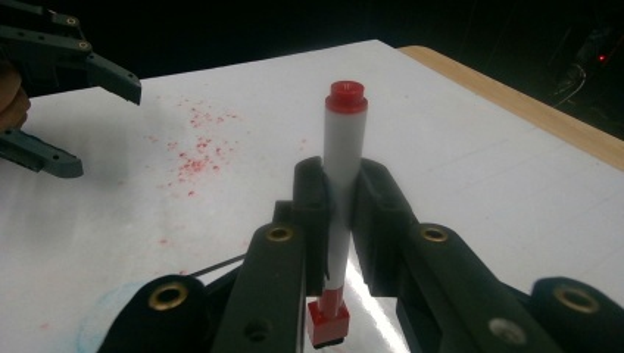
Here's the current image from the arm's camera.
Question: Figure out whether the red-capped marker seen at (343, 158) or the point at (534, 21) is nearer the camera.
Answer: The red-capped marker seen at (343, 158).

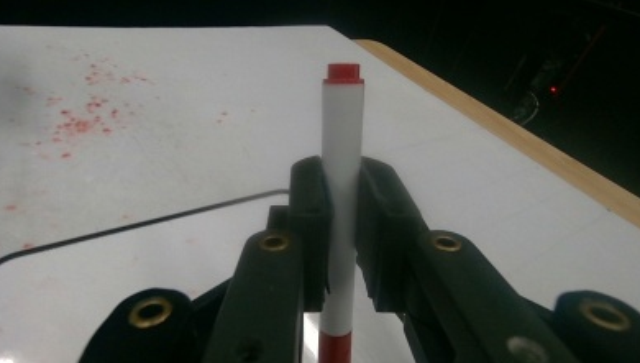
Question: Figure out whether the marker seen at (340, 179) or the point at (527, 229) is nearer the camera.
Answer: The marker seen at (340, 179).

